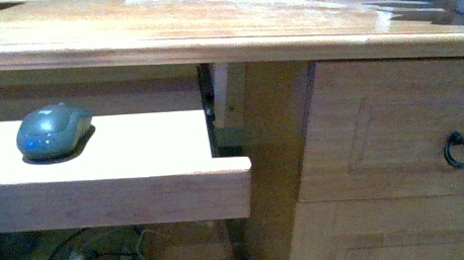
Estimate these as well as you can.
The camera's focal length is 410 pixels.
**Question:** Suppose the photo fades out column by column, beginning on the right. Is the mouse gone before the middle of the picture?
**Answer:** no

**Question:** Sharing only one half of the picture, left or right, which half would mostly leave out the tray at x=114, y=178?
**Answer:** right

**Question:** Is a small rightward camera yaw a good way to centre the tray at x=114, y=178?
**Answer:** no

